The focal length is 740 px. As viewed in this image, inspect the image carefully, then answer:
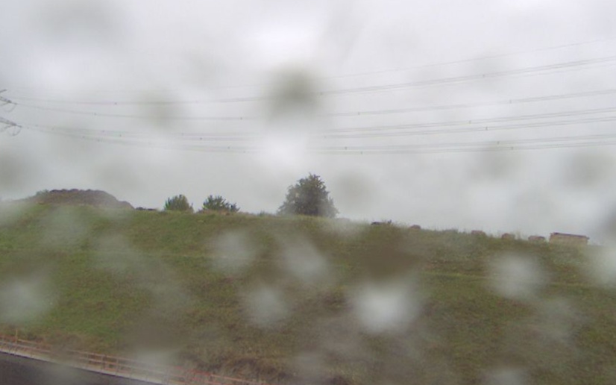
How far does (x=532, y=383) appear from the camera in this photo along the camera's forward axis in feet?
143

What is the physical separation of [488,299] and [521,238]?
43.2 feet

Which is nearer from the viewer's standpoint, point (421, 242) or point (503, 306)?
point (503, 306)

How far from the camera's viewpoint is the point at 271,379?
2051 inches

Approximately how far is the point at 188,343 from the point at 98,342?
9658mm

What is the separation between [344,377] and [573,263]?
22.5 metres

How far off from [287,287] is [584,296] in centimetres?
2465

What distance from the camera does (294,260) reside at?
7259 cm

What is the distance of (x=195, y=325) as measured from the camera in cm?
6196

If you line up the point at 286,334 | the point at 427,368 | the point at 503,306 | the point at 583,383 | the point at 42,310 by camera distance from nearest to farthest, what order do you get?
the point at 583,383 → the point at 427,368 → the point at 503,306 → the point at 286,334 → the point at 42,310

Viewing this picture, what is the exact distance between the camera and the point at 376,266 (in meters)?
67.1

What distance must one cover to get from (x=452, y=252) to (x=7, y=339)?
43.8 m

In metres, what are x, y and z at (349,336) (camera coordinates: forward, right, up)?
(53.96, 3.09, -10.25)

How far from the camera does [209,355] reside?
56463 mm

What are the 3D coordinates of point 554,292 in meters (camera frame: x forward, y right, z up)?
(52.38, 17.68, -6.92)

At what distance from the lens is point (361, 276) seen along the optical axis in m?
62.1

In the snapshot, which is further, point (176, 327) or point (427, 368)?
point (176, 327)

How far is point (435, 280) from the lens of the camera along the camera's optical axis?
58274mm

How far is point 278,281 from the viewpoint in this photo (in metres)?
65.4

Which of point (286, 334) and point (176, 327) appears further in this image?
point (176, 327)

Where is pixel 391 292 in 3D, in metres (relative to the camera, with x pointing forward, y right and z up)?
(58.23, 6.66, -7.63)

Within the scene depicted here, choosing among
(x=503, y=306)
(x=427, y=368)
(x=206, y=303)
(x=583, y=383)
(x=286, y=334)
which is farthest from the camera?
(x=206, y=303)

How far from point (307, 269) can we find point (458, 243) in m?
13.9
